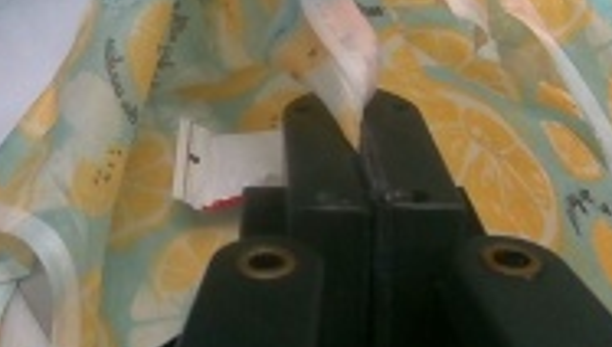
Is the spot at pixel (168,253) further away from the camera than the spot at pixel (417,247)?
a. No
b. Yes
=> b. Yes
which is deeper the spot at pixel (476,309) or the spot at pixel (171,273)
a. the spot at pixel (476,309)
b. the spot at pixel (171,273)
=> b. the spot at pixel (171,273)
Of the spot at pixel (178,270) and the spot at pixel (407,312), which is a longer way from the camera?
a. the spot at pixel (407,312)
b. the spot at pixel (178,270)
=> b. the spot at pixel (178,270)
I want to know how far the spot at pixel (394,240) is from the camera.
a. 8.1 centimeters
b. 27.3 centimeters
c. 14.9 centimeters
d. 50.1 centimeters
=> a. 8.1 centimeters
Roughly how far is the spot at pixel (171,273) from the spot at pixel (476,309) in the actual scene?
a. 17.2 centimeters
b. 2.4 centimeters
c. 4.7 centimeters
d. 9.0 centimeters
=> a. 17.2 centimeters
What's the length of the vector from the spot at pixel (417,247) to the spot at pixel (168,253)?
a. 87.3 centimeters
b. 16.2 centimeters
c. 49.8 centimeters
d. 28.4 centimeters
=> b. 16.2 centimeters
